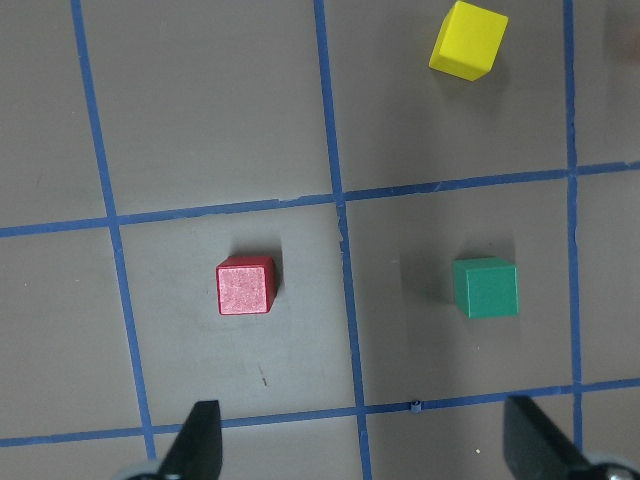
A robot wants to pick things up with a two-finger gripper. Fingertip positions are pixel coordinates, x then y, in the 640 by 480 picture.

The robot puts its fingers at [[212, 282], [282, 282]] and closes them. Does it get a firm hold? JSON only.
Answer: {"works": true}

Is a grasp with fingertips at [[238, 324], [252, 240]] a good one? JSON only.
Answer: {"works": true}

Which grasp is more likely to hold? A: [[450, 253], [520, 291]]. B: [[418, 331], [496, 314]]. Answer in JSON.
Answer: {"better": "A", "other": "finger_hits_object"}

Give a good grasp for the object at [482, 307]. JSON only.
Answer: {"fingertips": [[439, 280], [522, 265]]}

